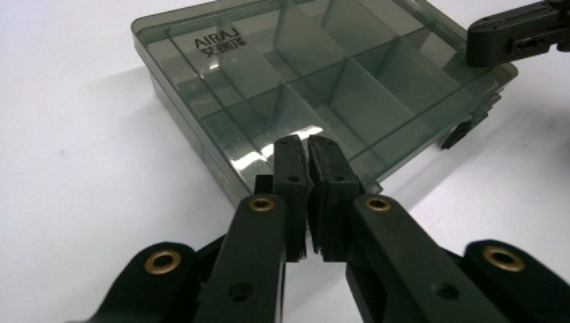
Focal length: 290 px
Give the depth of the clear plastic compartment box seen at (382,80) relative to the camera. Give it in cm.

21.3

